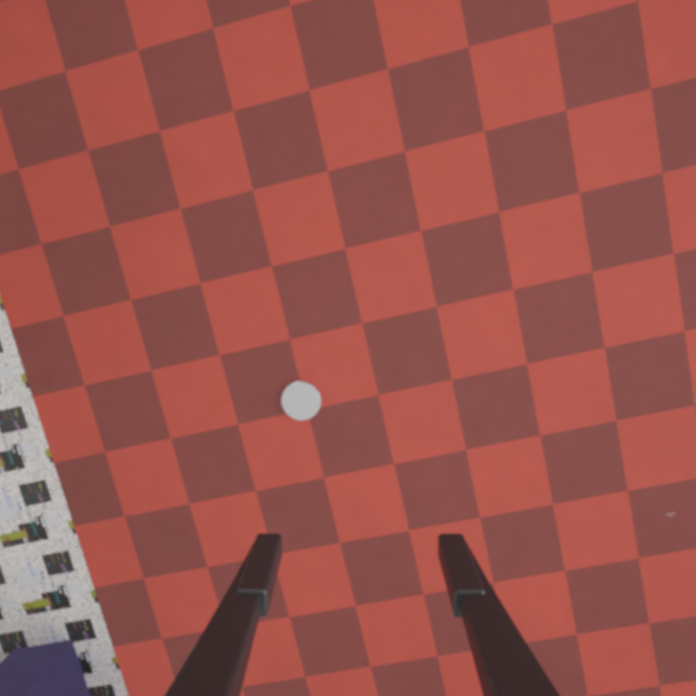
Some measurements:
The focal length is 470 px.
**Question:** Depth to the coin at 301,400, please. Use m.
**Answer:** 0.253 m

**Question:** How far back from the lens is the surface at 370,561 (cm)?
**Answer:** 26.6 cm

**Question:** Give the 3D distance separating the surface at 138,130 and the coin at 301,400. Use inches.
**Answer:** 6.4 in

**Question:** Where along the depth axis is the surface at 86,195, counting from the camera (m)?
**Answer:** 0.245 m

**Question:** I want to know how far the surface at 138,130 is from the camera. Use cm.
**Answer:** 23.8 cm

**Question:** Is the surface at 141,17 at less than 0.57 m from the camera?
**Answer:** Yep

